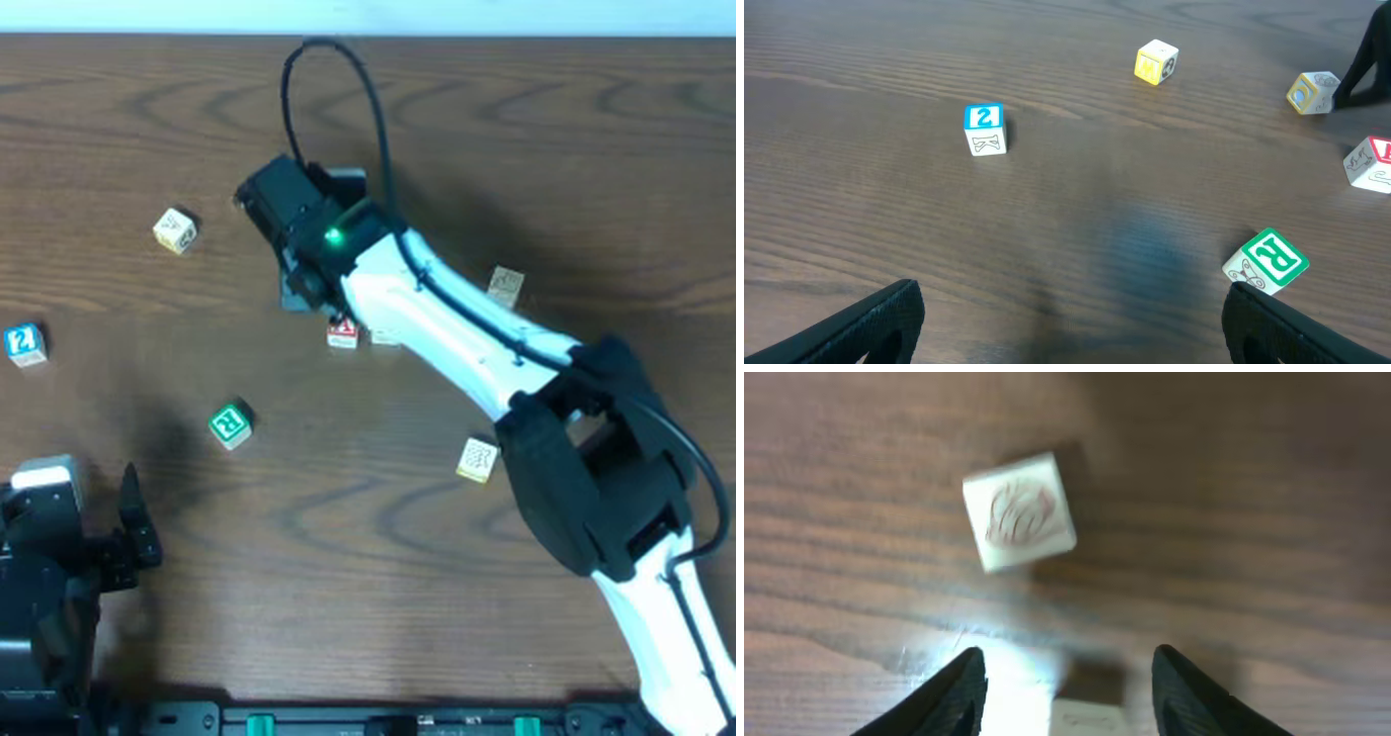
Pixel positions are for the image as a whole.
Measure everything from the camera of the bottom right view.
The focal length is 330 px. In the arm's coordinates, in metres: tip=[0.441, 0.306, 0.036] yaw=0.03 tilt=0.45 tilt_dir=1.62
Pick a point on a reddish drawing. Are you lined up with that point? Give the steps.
Reddish drawing: at (1019, 513)
Spot straight below the gripper: (1065, 639)
Offset right in the image ~ -0.015 m
Offset up in the image ~ 0.047 m
Image right, in the arm's axes = (cos(yaw), sin(yaw)) = (cos(0.03), sin(0.03)) = (1.000, 0.030)
Image up, in the arm's axes = (-sin(yaw), cos(yaw)) = (-0.030, 1.000)
Move = offset right * image right + offset up * image up = -0.015 * (1.000, 0.030) + 0.047 * (-0.030, 1.000) = (-0.016, 0.047) m
Goal = tip + move = (0.441, 0.306) + (-0.016, 0.047) = (0.425, 0.353) m
Distance to move = sqrt((-0.016)**2 + 0.047**2) = 0.050 m
Lined up (within 0.02 m)? 0.050 >= 0.02, so no
